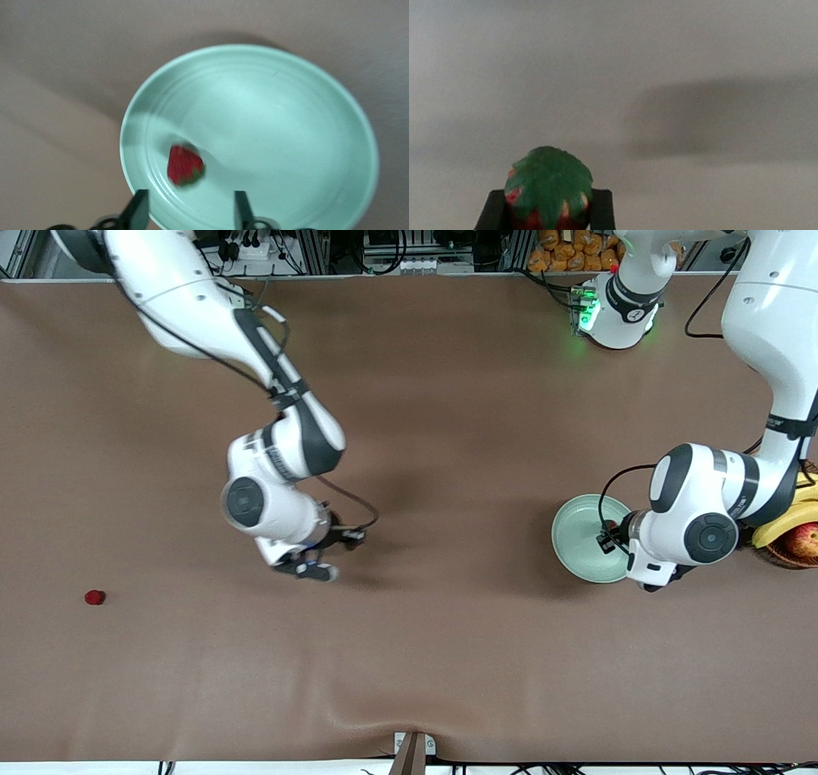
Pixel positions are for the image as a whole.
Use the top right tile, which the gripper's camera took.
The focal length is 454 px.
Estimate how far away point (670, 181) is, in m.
0.210
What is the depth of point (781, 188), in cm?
19.7
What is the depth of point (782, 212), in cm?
20.0
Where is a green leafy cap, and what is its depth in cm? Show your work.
Pixel: (548, 200)
Endpoints: (514, 172), (585, 204)
Size in the image = √((585 − 514)² + (204 − 172)²) = 78 px
Real size ≈ 2.6 cm
Depth = focal length × real size / size in the image = 454 × 2.6 / 78 = 15.1 cm
